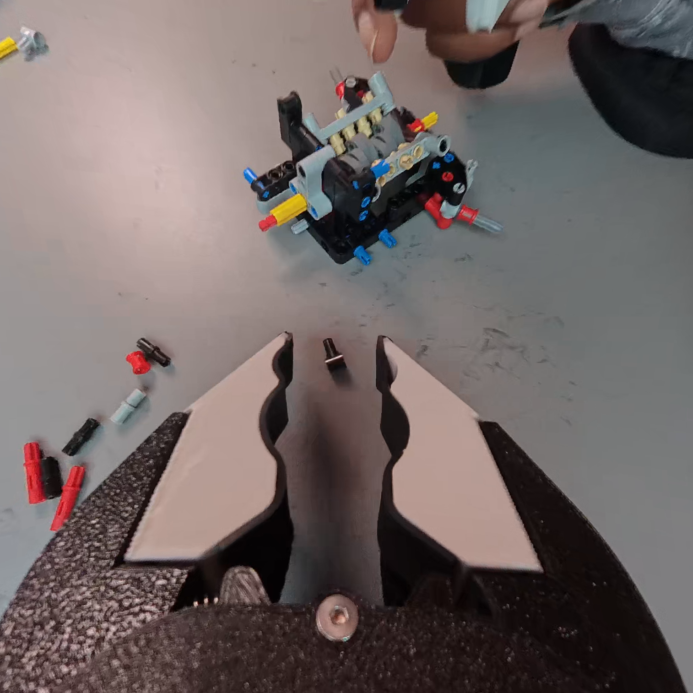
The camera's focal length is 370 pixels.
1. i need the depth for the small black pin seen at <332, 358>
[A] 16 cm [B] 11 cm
[A]
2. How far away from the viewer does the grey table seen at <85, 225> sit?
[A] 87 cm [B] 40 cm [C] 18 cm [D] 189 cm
[C]
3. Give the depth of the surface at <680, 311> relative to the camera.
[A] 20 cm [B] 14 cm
[A]
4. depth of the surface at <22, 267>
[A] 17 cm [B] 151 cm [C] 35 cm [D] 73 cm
[A]
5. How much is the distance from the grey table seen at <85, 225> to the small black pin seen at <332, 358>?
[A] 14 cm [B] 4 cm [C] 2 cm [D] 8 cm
[A]
